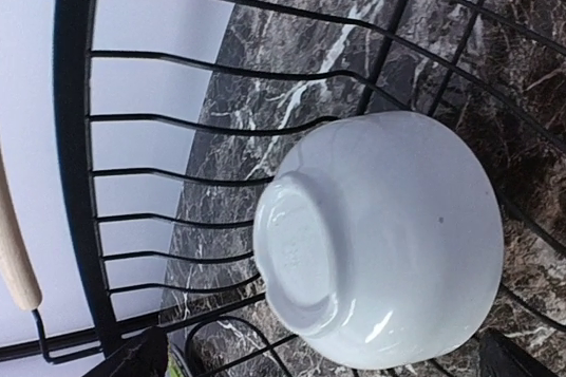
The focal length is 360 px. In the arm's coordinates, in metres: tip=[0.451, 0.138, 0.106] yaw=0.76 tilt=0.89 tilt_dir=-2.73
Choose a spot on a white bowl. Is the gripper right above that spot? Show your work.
White bowl: at (379, 229)
Where the gripper would land: (362, 334)
Error right in the picture ≈ 0.001 m
Error up in the picture ≈ 0.034 m
Picture right, in the arm's axes = (cos(yaw), sin(yaw)) = (cos(0.76), sin(0.76)) = (0.725, 0.689)
Picture up, in the arm's axes = (-sin(yaw), cos(yaw)) = (-0.689, 0.725)
Move = error right * picture right + error up * picture up = 0.001 * (0.725, 0.689) + 0.034 * (-0.689, 0.725) = (-0.023, 0.025) m
Target = tip + move = (0.451, 0.138) + (-0.023, 0.025) = (0.428, 0.163) m
Length of the move = sqrt((-0.023)^2 + 0.025^2) = 0.034 m
Lined up (within 0.02 m)? 0.034 >= 0.02, so no
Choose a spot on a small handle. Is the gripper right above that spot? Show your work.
Small handle: at (11, 256)
Where the gripper would land: (362, 334)
Error right in the picture ≈ -0.125 m
Error up in the picture ≈ 0.006 m
Picture right, in the arm's axes = (cos(yaw), sin(yaw)) = (cos(0.76), sin(0.76)) = (0.725, 0.689)
Picture up, in the arm's axes = (-sin(yaw), cos(yaw)) = (-0.689, 0.725)
Move = error right * picture right + error up * picture up = -0.125 * (0.725, 0.689) + 0.006 * (-0.689, 0.725) = (-0.095, -0.082) m
Target = tip + move = (0.451, 0.138) + (-0.095, -0.082) = (0.356, 0.056) m
Length of the move = sqrt((-0.095)^2 + (-0.082)^2) = 0.125 m
Lined up (within 0.02 m)? 0.125 >= 0.02, so no
